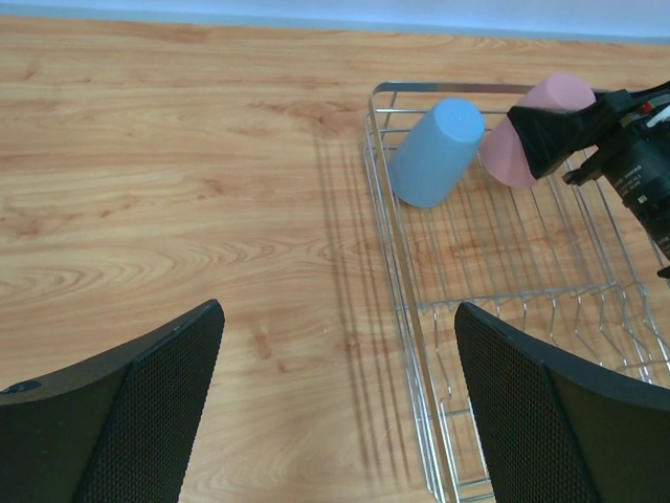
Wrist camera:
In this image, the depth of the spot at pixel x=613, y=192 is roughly 56 centimetres.
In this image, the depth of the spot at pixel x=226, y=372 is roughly 39 centimetres.
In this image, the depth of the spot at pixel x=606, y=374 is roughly 8 centimetres.
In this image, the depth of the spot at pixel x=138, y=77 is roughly 48 centimetres.
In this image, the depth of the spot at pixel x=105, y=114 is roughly 45 centimetres.
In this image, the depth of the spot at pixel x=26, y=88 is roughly 45 centimetres.
